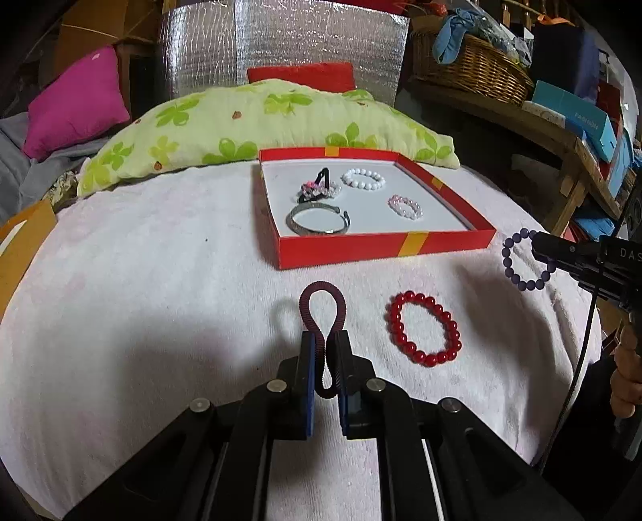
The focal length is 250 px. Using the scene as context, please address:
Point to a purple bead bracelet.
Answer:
[521, 261]

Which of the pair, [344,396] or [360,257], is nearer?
[344,396]

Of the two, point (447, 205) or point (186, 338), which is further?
point (447, 205)

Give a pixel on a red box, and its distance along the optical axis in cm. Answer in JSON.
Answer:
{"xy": [385, 244], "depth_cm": 21.3}

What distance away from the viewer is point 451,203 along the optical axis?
32.2cm

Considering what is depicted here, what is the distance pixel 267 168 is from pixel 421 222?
250 millimetres

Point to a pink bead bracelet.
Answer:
[404, 206]

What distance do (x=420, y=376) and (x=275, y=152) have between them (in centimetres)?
38.2

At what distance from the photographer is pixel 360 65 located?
735 millimetres

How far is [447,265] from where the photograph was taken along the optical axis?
0.232 metres

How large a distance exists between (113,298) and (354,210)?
10.75 inches

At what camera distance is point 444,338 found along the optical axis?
0.170 m

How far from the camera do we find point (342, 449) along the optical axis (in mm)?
115

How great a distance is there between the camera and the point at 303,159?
39.2 cm

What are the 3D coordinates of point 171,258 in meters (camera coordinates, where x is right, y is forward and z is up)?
(-0.144, 0.206, 0.016)

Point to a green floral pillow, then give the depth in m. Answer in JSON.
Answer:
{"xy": [256, 128], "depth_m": 0.378}

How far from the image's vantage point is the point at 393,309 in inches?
7.09

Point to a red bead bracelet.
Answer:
(423,326)

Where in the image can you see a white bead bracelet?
(362, 177)

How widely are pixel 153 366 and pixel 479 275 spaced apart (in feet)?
1.009

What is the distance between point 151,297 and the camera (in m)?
0.171

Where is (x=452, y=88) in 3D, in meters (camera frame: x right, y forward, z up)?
(0.441, 0.554, 0.625)

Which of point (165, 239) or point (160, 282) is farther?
point (165, 239)
